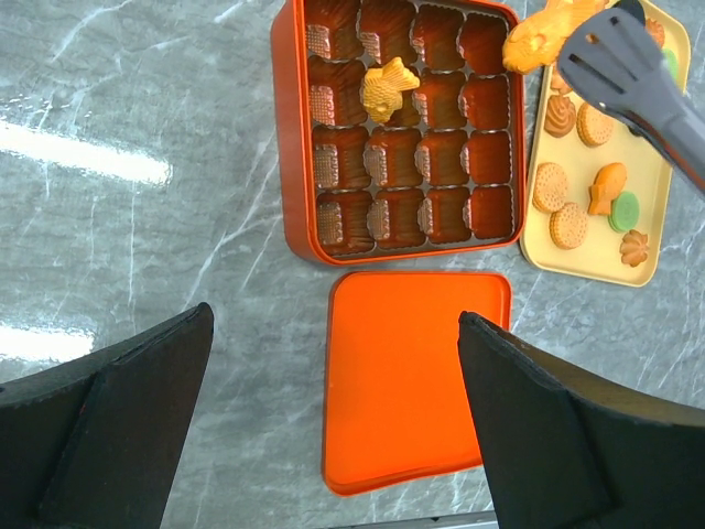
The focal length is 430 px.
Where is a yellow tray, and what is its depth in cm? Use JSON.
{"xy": [646, 165], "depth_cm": 49.7}
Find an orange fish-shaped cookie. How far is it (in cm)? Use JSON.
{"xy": [546, 33], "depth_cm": 28.0}
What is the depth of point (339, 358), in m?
0.348
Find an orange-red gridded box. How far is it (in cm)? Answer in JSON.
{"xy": [289, 132], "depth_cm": 29.1}
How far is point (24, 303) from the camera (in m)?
0.257
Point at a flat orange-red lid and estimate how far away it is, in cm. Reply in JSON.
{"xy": [413, 380], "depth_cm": 38.1}
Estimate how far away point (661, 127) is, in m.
0.242
